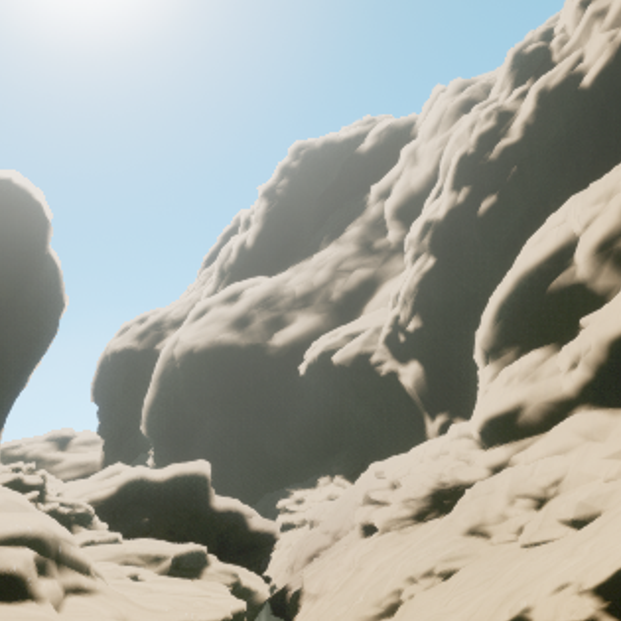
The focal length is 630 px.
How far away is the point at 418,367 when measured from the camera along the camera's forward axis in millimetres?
49005

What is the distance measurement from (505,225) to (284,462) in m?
33.6

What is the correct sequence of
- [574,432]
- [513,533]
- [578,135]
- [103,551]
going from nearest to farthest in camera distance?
[103,551]
[513,533]
[574,432]
[578,135]

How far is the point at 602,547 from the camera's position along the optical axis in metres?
13.4

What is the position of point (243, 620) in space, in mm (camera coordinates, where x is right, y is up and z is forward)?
(-1264, -5962, 11816)

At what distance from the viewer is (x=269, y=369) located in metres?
70.9

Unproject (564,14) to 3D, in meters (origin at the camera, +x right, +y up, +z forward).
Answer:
(19.44, 22.30, 48.71)

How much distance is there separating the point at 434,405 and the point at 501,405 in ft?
62.4

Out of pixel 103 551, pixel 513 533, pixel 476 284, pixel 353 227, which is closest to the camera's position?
pixel 103 551

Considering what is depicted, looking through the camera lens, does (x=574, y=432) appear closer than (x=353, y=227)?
Yes

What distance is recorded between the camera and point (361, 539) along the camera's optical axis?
1134 inches

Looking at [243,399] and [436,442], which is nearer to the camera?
[436,442]

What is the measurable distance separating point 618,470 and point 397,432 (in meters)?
31.6

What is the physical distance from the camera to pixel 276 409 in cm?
6695

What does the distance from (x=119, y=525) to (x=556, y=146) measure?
3584 cm

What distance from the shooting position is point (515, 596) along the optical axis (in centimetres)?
1310

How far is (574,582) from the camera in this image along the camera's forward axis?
37.6ft

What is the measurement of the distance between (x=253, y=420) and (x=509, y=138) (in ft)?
131

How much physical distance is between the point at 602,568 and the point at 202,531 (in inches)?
906

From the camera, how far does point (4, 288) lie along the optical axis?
40293mm

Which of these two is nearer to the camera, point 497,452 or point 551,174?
point 497,452

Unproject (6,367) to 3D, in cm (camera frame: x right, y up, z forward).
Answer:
(-1994, -391, 4212)

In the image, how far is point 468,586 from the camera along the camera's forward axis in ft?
57.1
